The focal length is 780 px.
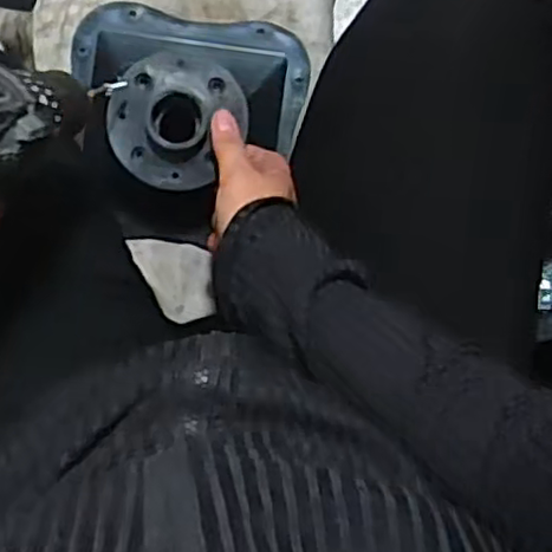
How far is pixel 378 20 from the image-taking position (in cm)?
51.0

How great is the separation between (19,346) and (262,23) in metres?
0.298

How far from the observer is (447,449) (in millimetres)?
392

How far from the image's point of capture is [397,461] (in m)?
0.391

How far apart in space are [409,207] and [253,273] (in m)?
0.126

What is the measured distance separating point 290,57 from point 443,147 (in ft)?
0.534

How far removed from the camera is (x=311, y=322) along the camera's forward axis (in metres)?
0.431

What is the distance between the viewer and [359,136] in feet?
1.719

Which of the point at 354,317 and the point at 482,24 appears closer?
the point at 354,317

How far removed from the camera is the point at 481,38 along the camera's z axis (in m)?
0.502

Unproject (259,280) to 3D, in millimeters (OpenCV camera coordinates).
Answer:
(-9, 2, 446)

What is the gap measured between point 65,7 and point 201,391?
36.0cm

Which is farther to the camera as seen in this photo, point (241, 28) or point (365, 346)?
point (241, 28)

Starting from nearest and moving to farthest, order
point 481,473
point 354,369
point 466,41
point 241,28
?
point 481,473, point 354,369, point 466,41, point 241,28

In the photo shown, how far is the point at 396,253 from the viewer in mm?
506

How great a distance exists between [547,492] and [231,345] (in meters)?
0.179

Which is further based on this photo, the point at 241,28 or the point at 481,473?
the point at 241,28

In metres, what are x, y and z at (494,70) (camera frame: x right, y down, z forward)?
(0.148, -0.139, 0.510)

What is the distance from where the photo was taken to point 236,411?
0.385 metres

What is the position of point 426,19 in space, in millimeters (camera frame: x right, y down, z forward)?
(101, -171, 499)

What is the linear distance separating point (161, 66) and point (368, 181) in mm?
164

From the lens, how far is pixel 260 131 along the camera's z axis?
603 mm

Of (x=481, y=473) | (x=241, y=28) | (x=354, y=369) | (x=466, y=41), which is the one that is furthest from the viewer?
(x=241, y=28)
